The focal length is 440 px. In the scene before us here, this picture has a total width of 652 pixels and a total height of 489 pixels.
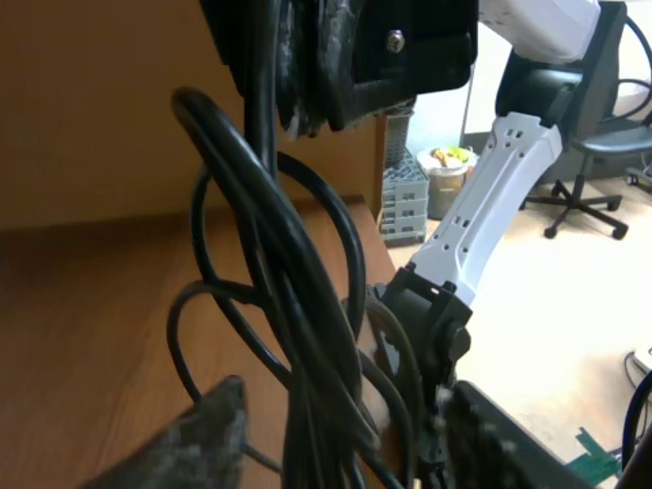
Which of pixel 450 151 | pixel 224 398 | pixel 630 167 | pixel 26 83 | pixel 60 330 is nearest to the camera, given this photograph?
pixel 224 398

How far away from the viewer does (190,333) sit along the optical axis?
643 mm

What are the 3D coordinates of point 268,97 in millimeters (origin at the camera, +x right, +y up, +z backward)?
(-12, 31, -95)

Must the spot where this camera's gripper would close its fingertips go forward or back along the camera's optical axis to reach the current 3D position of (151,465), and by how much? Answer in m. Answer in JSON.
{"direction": "back", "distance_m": 0.034}

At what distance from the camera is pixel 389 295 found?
0.442 meters

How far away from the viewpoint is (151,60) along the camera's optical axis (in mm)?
803

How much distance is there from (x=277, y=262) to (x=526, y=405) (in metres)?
1.665

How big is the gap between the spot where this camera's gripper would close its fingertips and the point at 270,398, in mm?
473

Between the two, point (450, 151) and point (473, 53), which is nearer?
point (473, 53)

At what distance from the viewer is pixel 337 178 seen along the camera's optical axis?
0.966 meters

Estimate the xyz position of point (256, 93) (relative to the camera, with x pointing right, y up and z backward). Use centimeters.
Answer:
(-1.5, 3.2, -9.5)

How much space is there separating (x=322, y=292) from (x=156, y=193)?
3.078ft

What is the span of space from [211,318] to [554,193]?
264.6 cm

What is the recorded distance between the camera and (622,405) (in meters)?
1.453

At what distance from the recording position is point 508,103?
1.441ft

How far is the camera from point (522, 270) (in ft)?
6.998

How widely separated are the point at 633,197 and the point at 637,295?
110.7cm

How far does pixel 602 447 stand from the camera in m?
1.334

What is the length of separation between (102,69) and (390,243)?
5.845ft

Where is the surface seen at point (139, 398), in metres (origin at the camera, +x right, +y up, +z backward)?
(-0.226, -0.187, -0.549)

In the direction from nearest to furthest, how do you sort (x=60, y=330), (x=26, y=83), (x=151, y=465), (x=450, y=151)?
(x=151, y=465) → (x=60, y=330) → (x=26, y=83) → (x=450, y=151)

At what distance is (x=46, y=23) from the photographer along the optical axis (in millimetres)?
756

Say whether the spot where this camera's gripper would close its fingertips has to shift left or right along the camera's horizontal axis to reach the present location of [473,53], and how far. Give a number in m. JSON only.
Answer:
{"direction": "right", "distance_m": 0.050}

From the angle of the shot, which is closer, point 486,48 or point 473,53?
point 473,53

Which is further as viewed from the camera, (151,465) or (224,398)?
(224,398)

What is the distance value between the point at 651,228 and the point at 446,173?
1223mm

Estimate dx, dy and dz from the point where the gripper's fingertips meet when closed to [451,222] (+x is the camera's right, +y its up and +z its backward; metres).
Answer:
(0.120, 0.056, -0.339)
